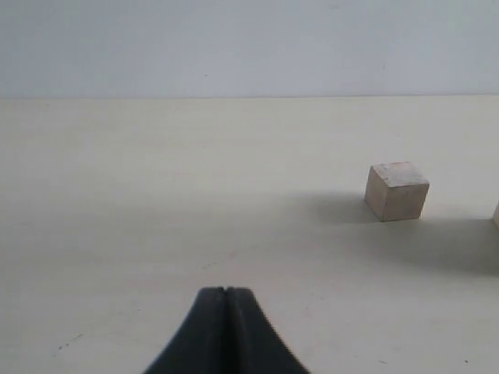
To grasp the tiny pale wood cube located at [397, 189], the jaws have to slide right.
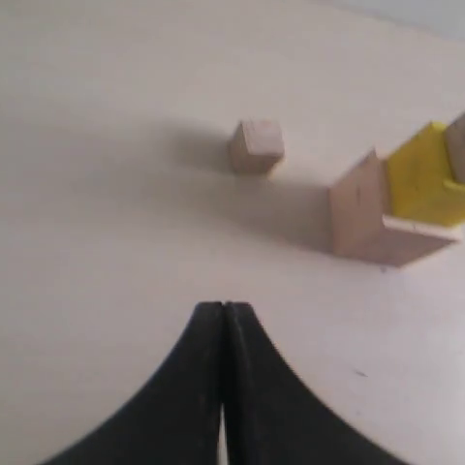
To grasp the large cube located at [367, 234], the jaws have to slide right.
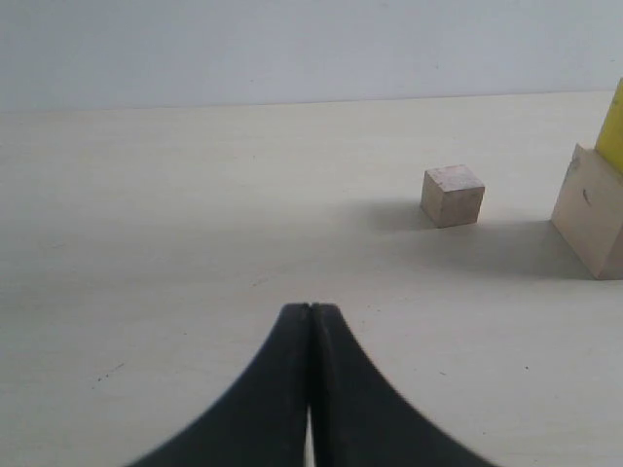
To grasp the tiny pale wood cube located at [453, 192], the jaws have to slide right.
